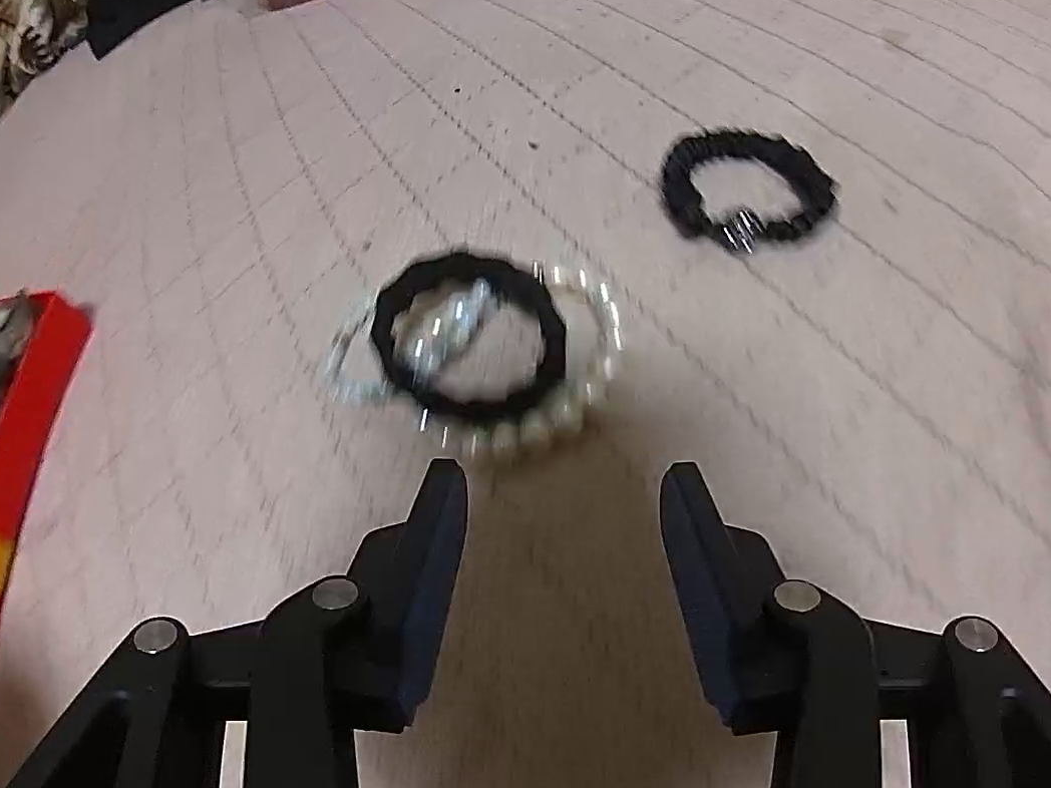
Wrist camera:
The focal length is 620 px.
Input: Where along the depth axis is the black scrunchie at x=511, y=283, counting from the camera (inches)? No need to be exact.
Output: Roughly 7 inches from the viewpoint.
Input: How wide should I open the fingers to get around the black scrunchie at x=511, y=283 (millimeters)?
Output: 57 millimeters
